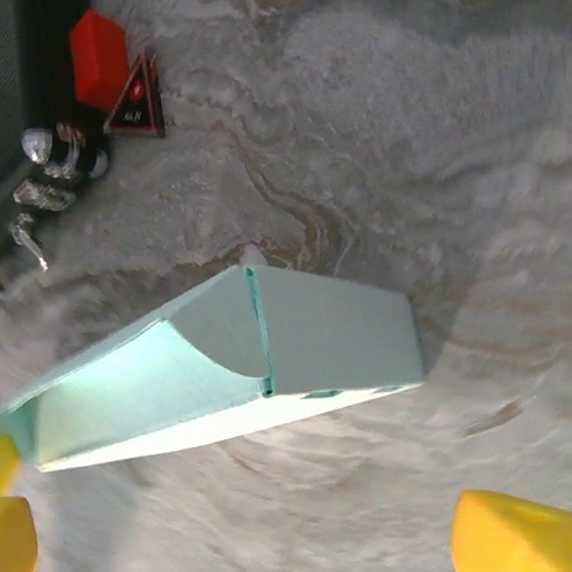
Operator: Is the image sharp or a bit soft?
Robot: The image is a bit soft and grainy.
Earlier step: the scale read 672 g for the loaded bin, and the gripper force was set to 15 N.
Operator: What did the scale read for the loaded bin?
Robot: The scale read 672 g.
Operator: What lateral correction lines the TCP up with the spot at (x=100, y=47)? Tell me briefly.
Robot: Roughly 0.099m to the left.
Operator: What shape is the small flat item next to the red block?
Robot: It is a triangle.
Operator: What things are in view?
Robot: A pale teal open box-like holder, a red block, a small dark triangular item, some shiny metallic pieces and yellow gripper tips are in view on a grey marbled surface.
